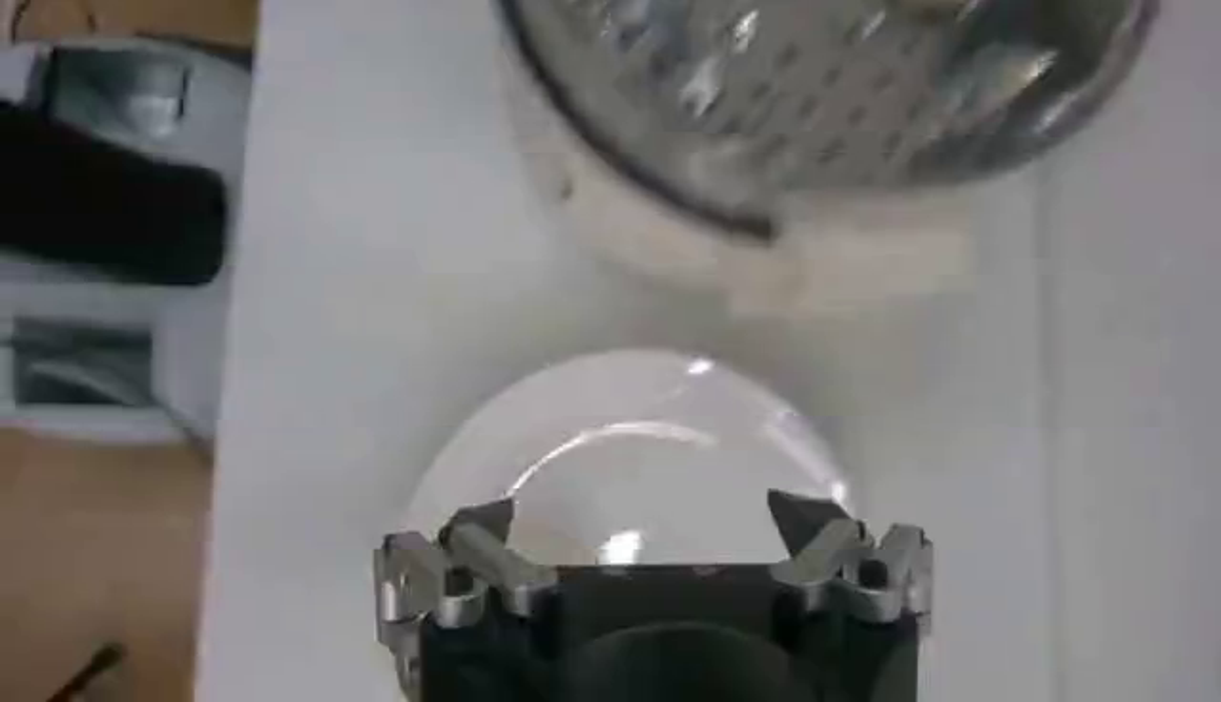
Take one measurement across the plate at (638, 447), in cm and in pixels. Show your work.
Actual size ≈ 25.6 cm
Opposite edges: (437, 457), (830, 457)
Apparent size = 830 - 437 = 393 px
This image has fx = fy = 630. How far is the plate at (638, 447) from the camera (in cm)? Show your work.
Depth = focal length * actual size / apparent size = 630 * 25.6 / 393 = 41.0 cm
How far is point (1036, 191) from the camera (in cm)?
49.3
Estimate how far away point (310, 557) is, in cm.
38.4
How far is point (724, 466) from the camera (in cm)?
42.3
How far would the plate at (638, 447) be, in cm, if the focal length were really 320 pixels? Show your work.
Depth = focal length * actual size / apparent size = 320 * 25.6 / 393 = 20.8 cm
